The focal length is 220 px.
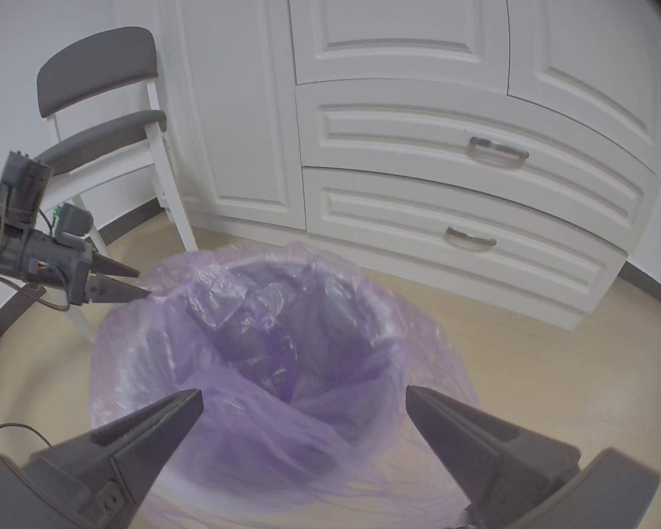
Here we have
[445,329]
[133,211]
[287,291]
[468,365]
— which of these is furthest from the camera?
[133,211]

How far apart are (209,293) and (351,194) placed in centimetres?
39.6

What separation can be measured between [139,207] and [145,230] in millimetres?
188

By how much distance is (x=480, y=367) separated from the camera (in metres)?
0.38

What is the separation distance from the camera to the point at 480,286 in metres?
0.50

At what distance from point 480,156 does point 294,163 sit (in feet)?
1.30

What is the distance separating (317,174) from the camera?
0.51m

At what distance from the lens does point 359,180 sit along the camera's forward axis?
47.8cm

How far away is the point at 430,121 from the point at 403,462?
559 mm

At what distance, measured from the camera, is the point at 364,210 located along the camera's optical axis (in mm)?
514

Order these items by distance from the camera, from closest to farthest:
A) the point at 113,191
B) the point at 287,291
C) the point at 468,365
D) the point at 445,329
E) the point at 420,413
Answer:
the point at 420,413, the point at 287,291, the point at 468,365, the point at 445,329, the point at 113,191

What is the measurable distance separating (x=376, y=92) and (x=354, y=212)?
26.1cm

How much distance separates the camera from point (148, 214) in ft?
3.15

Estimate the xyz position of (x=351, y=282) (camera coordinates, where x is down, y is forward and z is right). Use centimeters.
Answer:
(1.5, 19.0, 1.8)

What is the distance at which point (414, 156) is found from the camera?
15.78 inches

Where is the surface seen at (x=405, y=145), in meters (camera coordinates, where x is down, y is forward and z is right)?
(-0.228, 0.397, 0.147)

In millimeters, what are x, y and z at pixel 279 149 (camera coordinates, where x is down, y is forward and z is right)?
(-284, 503, -118)

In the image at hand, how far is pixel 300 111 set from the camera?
1.406 feet

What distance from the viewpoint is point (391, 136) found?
39.7 cm

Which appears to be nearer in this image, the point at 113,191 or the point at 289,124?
the point at 289,124

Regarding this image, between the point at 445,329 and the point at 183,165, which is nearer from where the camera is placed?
the point at 445,329

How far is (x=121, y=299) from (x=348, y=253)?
0.53m

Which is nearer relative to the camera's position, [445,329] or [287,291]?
[287,291]
